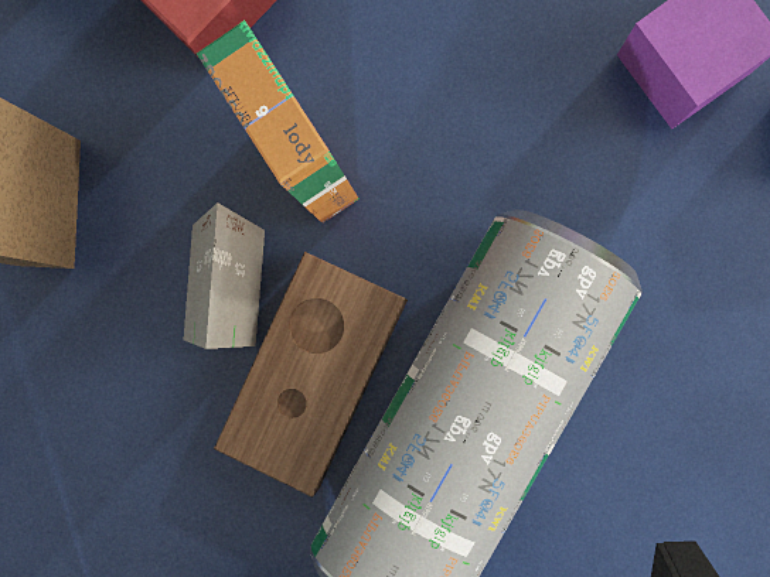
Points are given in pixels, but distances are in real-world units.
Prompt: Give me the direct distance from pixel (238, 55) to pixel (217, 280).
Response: 7 cm

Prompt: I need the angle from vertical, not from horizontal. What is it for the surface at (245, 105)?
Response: 90°

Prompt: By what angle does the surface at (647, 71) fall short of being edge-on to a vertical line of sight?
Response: 0°

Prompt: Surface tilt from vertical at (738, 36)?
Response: 90°

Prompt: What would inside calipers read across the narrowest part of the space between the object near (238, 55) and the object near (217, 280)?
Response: 2 cm

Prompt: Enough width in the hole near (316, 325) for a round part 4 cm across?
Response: No

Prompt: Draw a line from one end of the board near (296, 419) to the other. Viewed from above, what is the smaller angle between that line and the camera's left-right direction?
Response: 65°

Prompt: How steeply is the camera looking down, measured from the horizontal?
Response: 85°

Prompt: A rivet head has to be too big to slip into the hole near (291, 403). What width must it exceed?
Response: 1 cm

